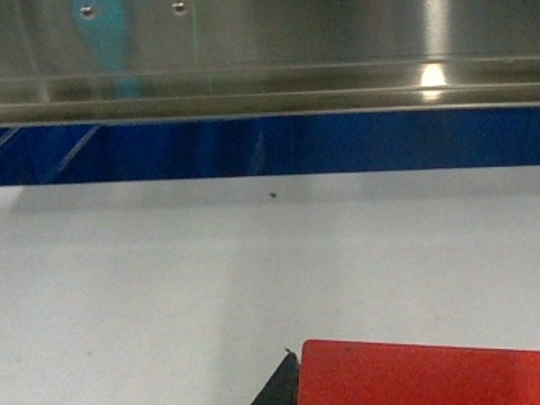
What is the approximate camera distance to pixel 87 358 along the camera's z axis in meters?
0.382

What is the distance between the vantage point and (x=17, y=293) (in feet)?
1.431

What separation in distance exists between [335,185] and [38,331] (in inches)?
9.12

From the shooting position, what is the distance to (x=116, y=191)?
1.674 ft

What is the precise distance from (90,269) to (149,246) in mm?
43

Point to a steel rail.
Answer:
(343, 23)

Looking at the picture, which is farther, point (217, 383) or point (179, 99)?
point (179, 99)

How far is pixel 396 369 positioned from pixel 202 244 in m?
0.376

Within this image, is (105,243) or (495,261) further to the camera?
(105,243)

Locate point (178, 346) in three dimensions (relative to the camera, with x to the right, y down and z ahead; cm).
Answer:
(-5.5, 8.9, 37.8)

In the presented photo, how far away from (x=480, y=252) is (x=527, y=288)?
1.69 inches

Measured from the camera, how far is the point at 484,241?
409 millimetres

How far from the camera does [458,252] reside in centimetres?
40.4

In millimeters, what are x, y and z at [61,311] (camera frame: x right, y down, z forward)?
(-134, 72, 417)

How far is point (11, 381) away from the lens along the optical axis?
377 mm

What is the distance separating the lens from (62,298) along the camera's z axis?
1.397 ft

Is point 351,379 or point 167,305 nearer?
point 351,379

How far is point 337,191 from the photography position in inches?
18.63
